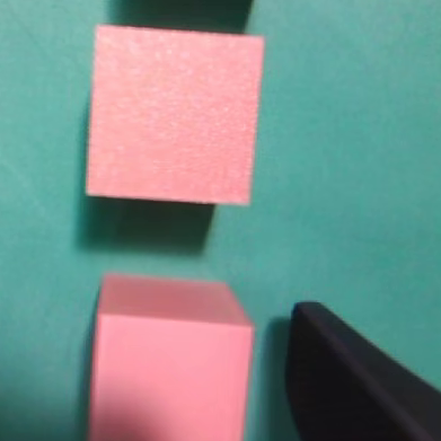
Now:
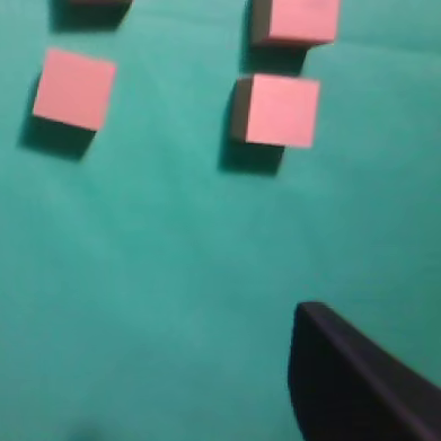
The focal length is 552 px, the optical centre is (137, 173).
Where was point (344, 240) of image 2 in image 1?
hidden
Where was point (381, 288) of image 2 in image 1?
out of view
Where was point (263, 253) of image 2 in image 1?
hidden
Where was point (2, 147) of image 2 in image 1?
out of view
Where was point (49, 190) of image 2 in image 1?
out of view
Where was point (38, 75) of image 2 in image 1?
out of view
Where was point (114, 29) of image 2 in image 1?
out of view
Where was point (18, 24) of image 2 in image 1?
out of view
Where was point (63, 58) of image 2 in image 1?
out of view
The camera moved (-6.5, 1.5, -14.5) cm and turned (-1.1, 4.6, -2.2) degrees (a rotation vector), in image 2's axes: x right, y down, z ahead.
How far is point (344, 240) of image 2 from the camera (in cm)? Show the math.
Same point in image 1: hidden, so can't triangulate
Depth by eye ~ 28.9 cm
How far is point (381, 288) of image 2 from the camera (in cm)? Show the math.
Same point in image 1: out of view, so can't triangulate
Depth by eye ~ 29.4 cm
